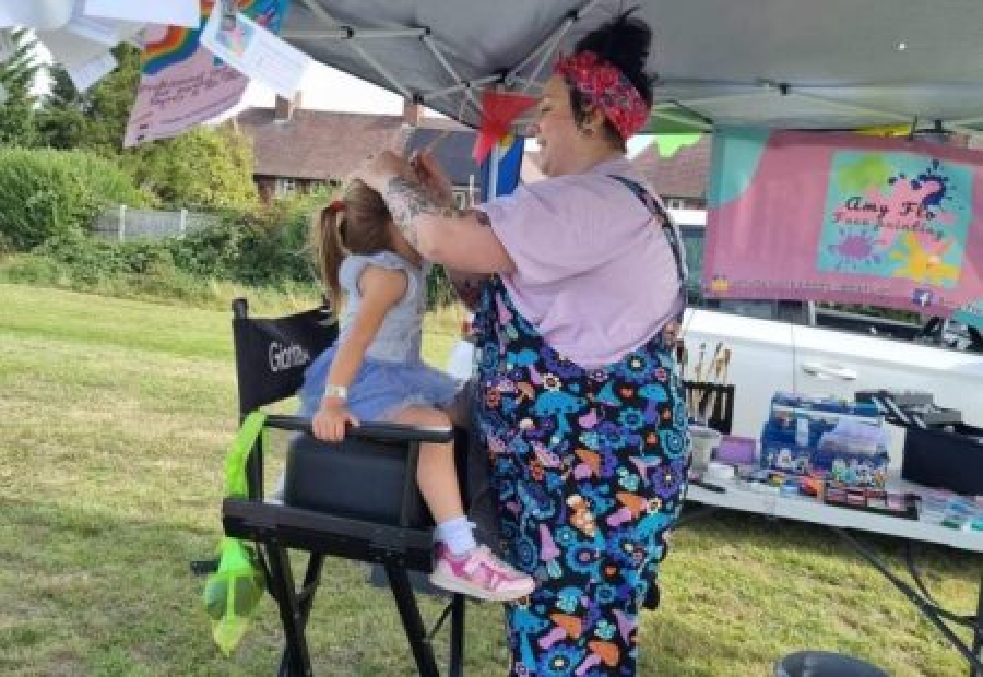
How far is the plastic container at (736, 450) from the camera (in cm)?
285.4
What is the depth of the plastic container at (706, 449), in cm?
270.9
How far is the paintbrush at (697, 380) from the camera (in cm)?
336.7
